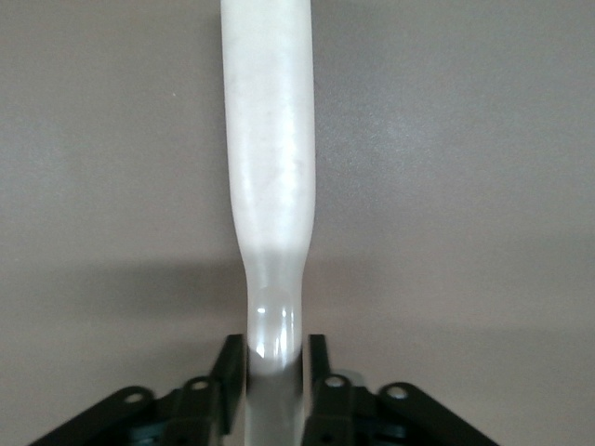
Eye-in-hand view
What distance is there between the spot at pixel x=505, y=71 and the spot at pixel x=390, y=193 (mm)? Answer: 91 millimetres
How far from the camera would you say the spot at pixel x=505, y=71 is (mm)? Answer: 194 millimetres
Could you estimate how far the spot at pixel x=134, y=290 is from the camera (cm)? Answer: 20.5 centimetres
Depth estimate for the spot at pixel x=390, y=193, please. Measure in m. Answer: 0.199 metres
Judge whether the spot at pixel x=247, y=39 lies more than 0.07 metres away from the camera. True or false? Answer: True
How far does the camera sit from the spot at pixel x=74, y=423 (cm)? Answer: 9.8 centimetres
